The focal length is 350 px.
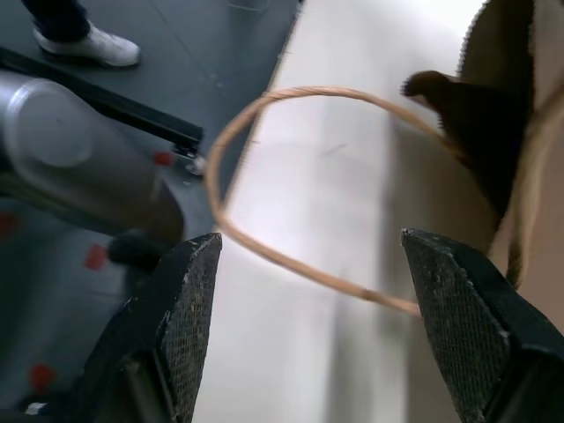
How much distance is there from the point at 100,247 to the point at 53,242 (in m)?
0.12

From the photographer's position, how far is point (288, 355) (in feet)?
0.45

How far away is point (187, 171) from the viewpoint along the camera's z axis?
89.1cm

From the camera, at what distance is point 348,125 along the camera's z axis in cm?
19.7

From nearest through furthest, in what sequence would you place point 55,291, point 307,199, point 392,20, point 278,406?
point 278,406
point 307,199
point 392,20
point 55,291

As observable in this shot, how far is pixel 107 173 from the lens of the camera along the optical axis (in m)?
0.29

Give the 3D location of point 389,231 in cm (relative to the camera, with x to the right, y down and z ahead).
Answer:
(5.7, 1.0, 17.7)

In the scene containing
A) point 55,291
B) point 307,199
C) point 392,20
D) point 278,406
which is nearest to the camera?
point 278,406

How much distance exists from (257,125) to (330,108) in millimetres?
47

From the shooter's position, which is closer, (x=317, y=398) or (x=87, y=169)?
(x=317, y=398)

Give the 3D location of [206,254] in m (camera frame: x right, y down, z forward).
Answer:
(-0.018, 0.011, 0.089)

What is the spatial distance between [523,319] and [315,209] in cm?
11.2

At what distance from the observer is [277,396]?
128 mm

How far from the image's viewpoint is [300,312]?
0.14 meters

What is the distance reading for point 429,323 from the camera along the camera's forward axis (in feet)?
0.29

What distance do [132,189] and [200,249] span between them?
0.894 ft

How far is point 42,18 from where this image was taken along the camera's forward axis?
0.86 metres

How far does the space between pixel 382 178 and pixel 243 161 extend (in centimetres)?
7.7

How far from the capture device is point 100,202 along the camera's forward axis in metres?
0.30

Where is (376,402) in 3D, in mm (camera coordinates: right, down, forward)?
(40, 78, 140)

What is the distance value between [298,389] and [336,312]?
3.5 cm

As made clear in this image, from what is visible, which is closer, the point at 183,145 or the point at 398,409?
the point at 398,409
